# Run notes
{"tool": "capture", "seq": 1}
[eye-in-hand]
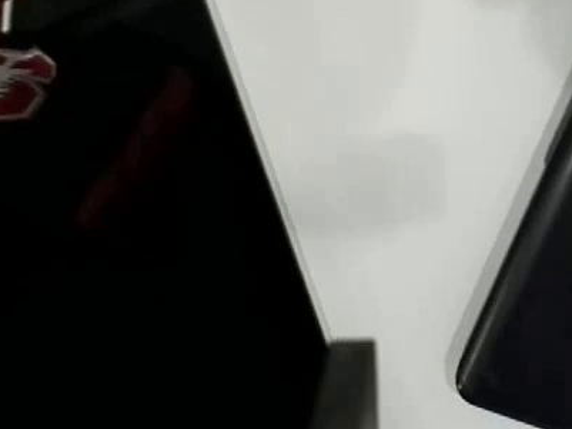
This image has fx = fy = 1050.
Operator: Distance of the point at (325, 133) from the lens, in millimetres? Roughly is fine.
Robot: Approximately 408 mm.
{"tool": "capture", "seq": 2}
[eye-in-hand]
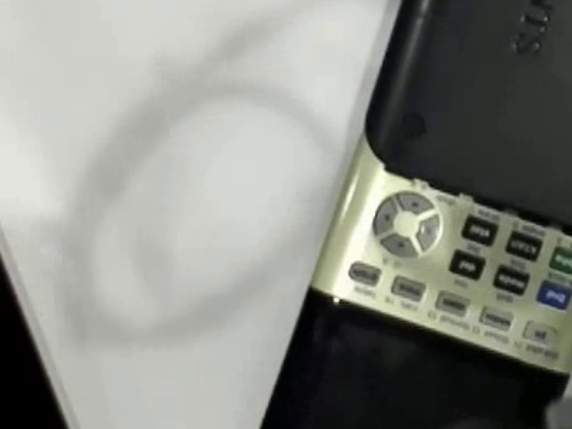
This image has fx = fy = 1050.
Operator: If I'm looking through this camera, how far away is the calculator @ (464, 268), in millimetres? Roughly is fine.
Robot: I'd say 286 mm.
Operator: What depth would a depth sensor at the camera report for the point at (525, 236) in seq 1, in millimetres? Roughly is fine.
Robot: Its depth is about 397 mm.
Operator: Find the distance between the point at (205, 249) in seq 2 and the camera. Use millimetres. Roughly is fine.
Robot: 310 mm.
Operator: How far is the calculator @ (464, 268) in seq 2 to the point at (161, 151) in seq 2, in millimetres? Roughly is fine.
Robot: About 92 mm, straight-line.
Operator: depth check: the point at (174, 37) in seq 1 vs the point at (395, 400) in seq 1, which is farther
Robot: Probably the point at (174, 37) in seq 1.
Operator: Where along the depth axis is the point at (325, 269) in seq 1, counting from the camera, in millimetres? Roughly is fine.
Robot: The point at (325, 269) in seq 1 sits about 427 mm away.
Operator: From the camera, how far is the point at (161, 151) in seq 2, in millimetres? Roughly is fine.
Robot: 308 mm from the camera.
